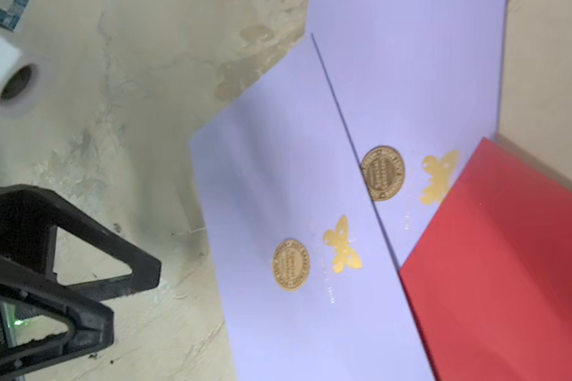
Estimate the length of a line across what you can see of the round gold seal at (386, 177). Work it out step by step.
Actual span ≈ 2.4 cm
Endpoints: (375, 148), (394, 196)
Apparent span = √((394 - 375)² + (196 - 148)²) = 52 px
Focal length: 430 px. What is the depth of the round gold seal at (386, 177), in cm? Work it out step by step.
Depth = focal length × actual span / apparent span = 430 × 2.4 / 52 = 19.8 cm
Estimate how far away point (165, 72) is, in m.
0.309
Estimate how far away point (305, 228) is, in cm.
22.4
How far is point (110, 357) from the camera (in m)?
0.296
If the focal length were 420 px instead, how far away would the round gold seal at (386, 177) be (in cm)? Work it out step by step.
Depth = focal length × actual span / apparent span = 420 × 2.4 / 52 = 19.4 cm
